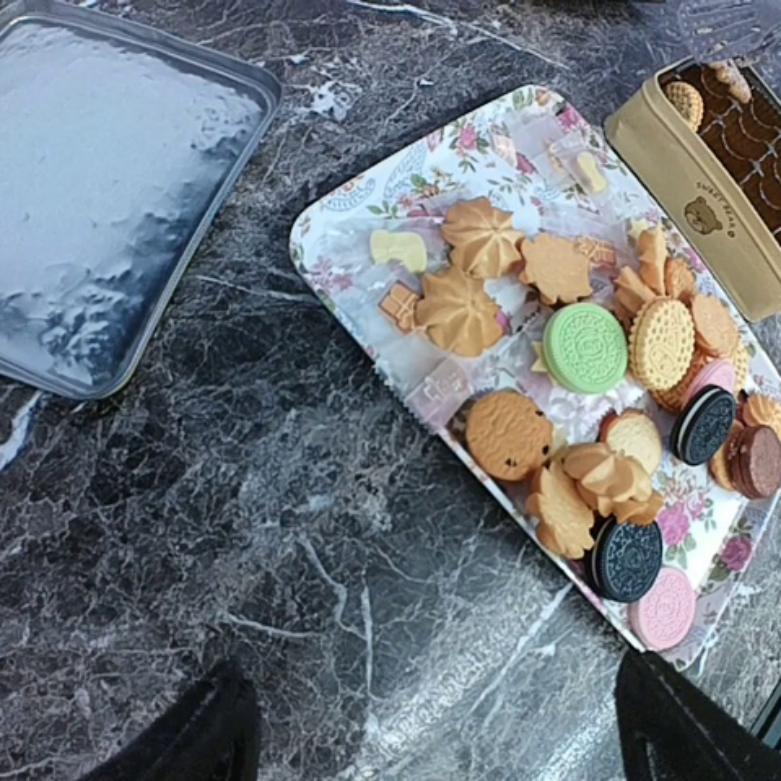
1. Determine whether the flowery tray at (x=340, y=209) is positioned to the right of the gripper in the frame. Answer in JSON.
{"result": false}
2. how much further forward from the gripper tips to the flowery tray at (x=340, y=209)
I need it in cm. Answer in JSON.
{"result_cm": 19.4}
